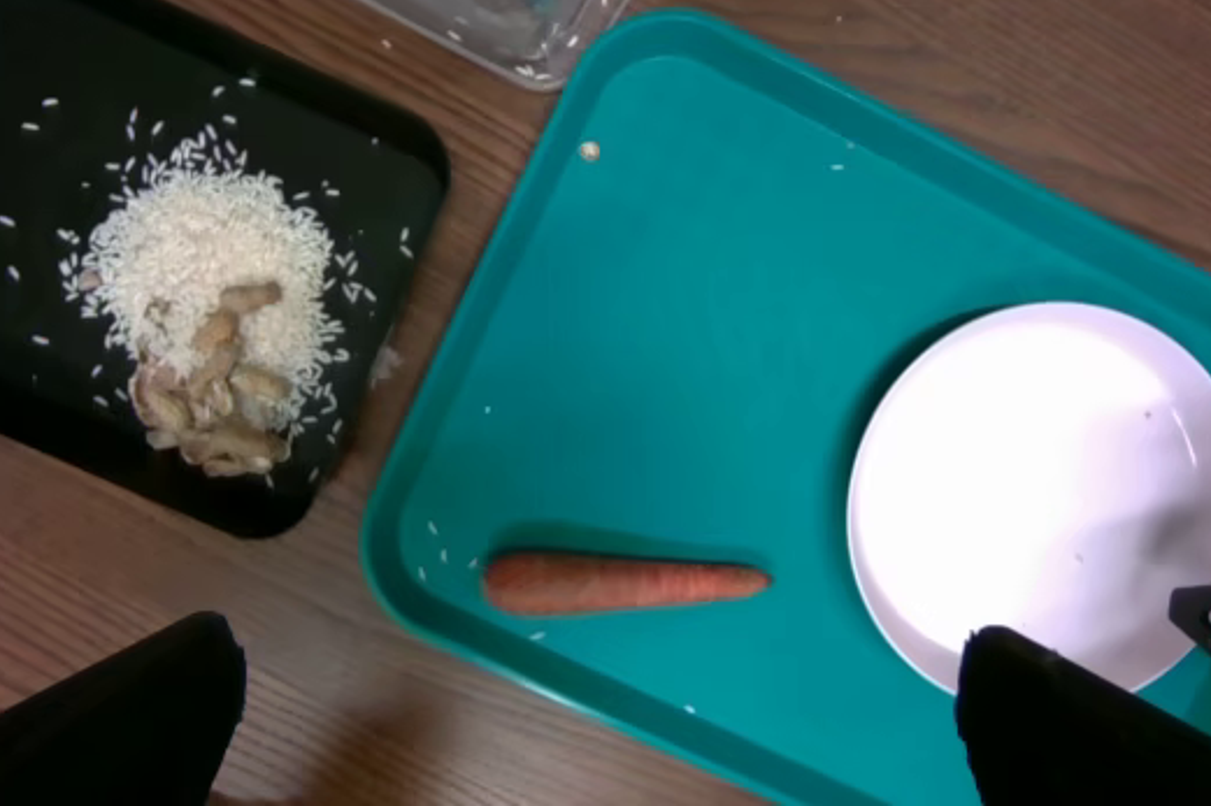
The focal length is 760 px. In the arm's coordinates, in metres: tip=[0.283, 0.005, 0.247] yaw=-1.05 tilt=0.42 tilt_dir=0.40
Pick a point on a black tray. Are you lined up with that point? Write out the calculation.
Black tray: at (12, 38)
Where the gripper would land: (570, 441)
Gap right in the picture ≈ -0.245 m
Gap up in the picture ≈ 0.175 m
Picture right, in the arm's axes = (cos(yaw), sin(yaw)) = (cos(-1.05), sin(-1.05)) = (0.498, -0.867)
Picture up, in the arm's axes = (-sin(yaw), cos(yaw)) = (0.867, 0.498)
Move = gap right × picture right + gap up × picture up = -0.245 × (0.498, -0.867) + 0.175 × (0.867, 0.498) = (0.030, 0.300) m
Target = tip + move = (0.283, 0.005) + (0.030, 0.300) = (0.313, 0.305) m
Distance to move = √(0.030² + 0.300²) = 0.301 m
Lined up (within 0.02 m)? 0.301 ≥ 0.02, so no
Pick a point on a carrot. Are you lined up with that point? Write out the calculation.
Carrot: at (540, 584)
Where the gripper would land: (570, 441)
Gap right in the picture ≈ -0.013 m
Gap up in the picture ≈ -0.061 m
Picture right, in the arm's axes = (cos(yaw), sin(yaw)) = (cos(-1.05), sin(-1.05)) = (0.498, -0.867)
Picture up, in the arm's axes = (-sin(yaw), cos(yaw)) = (0.867, 0.498)
Move = gap right × picture right + gap up × picture up = -0.013 × (0.498, -0.867) + (-0.061) × (0.867, 0.498) = (-0.059, -0.019) m
Target = tip + move = (0.283, 0.005) + (-0.059, -0.019) = (0.224, -0.014) m
Distance to move = √((-0.059)² + (-0.019)²) = 0.062 m
Lined up (within 0.02 m)? 0.062 ≥ 0.02, so no
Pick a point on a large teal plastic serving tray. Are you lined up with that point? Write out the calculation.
Large teal plastic serving tray: at (726, 272)
Where the gripper would land: (570, 441)
Gap right in the picture ≈ 0.071 m
Gap up in the picture ≈ 0.077 m
Picture right, in the arm's axes = (cos(yaw), sin(yaw)) = (cos(-1.05), sin(-1.05)) = (0.498, -0.867)
Picture up, in the arm's axes = (-sin(yaw), cos(yaw)) = (0.867, 0.498)
Move = gap right × picture right + gap up × picture up = 0.071 × (0.498, -0.867) + 0.077 × (0.867, 0.498) = (0.102, -0.023) m
Target = tip + move = (0.283, 0.005) + (0.102, -0.023) = (0.385, -0.018) m
Distance to move = √(0.102² + (-0.023)²) = 0.105 m
Lined up (within 0.02 m)? 0.105 ≥ 0.02, so no
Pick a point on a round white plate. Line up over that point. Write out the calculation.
Round white plate: at (1051, 488)
Where the gripper would land: (570, 441)
Gap right in the picture ≈ 0.227 m
Gap up in the picture ≈ -0.022 m
Picture right, in the arm's axes = (cos(yaw), sin(yaw)) = (cos(-1.05), sin(-1.05)) = (0.498, -0.867)
Picture up, in the arm's axes = (-sin(yaw), cos(yaw)) = (0.867, 0.498)
Move = gap right × picture right + gap up × picture up = 0.227 × (0.498, -0.867) + (-0.022) × (0.867, 0.498) = (0.094, -0.208) m
Target = tip + move = (0.283, 0.005) + (0.094, -0.208) = (0.377, -0.203) m
Distance to move = √(0.094² + (-0.208)²) = 0.228 m
Lined up already (within 0.02 m)? 0.228 ≥ 0.02, so no
